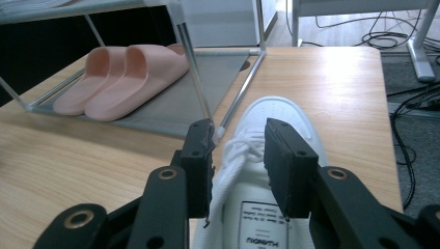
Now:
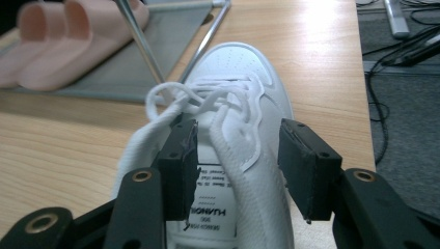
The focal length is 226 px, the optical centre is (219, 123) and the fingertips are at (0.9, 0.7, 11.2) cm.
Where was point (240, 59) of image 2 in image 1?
[282, 113]
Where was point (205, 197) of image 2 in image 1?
[262, 230]
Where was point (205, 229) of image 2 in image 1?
out of view
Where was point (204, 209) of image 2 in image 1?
[261, 240]
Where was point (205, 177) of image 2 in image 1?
[261, 214]
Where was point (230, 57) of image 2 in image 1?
[274, 110]
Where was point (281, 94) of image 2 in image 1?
[318, 145]
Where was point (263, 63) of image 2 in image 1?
[301, 118]
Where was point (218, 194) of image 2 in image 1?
[272, 229]
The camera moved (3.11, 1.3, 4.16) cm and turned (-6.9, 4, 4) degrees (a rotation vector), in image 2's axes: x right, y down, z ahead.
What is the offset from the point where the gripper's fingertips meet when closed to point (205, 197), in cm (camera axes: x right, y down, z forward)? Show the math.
Match in image 1: (262, 230)
Lens distortion: small
With the camera's turn undone = (262, 230) rotated by (6.9, -4, -4) degrees = (250, 195)
Parallax in x = 250 - 205 = 45 px
Pixels from centre = 250 - 219 = 31 px
Depth = (focal length * move right - pixels from centre * move ahead) / parallax = (226 * 3.11 - 31 * 4.16) / 45 = (702.86 - 128.96) / 45 = 573.9 / 45 = 12.8 cm
Right of the camera = (x - centre x) * depth / focal length = (205 - 219) * 12.8 / 226 = -0.8 cm
Down from the camera = (y - centre y) * depth / focal length = (197 - 123) * 12.8 / 226 = 4.2 cm
Offset = (right, down, depth) - fingertips = (-0.8, 4.2, 12.8) - (0.9, 0.7, 11.2) = (-1.7, 3.5, 1.6) cm
Between the fingers? no
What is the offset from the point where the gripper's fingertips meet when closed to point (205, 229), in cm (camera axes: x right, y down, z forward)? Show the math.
Match in image 1: out of view, so can't triangulate
Estimated depth ≈ 12.1 cm
Right of the camera = (x - centre x) * depth / focal length = (205 - 219) * 12.1 / 226 = -0.7 cm
Down from the camera = (y - centre y) * depth / focal length = (229 - 123) * 12.1 / 226 = 5.7 cm
Offset = (right, down, depth) - fingertips = (-0.7, 5.7, 12.1) - (0.9, 0.7, 11.2) = (-1.6, 5.0, 0.9) cm
Between the fingers? no
